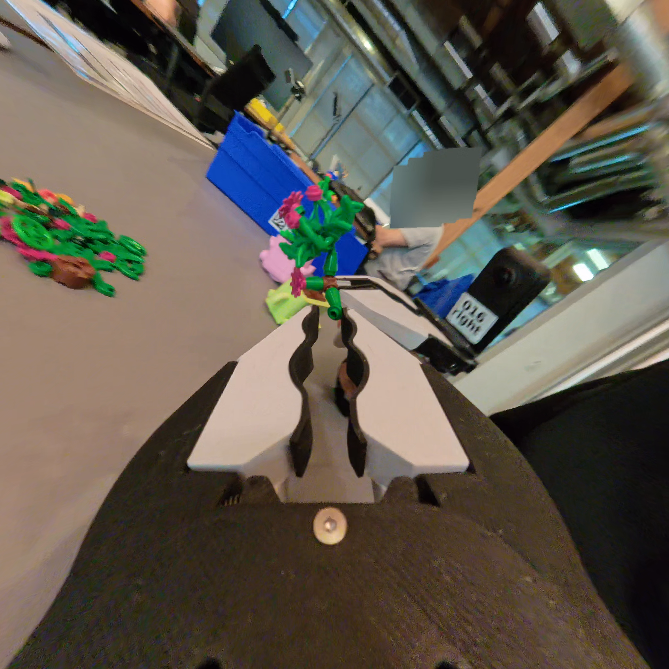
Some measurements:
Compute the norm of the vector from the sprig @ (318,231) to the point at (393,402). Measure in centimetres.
Somewhere around 8.6 centimetres.
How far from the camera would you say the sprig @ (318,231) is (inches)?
The camera is 5.1 inches from the sprig @ (318,231).
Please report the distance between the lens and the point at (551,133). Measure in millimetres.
Depth: 2342 millimetres.
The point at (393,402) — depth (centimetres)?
I'd say 8.0 centimetres.
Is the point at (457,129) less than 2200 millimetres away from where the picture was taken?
nope
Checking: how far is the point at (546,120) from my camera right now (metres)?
That's 3.177 metres.
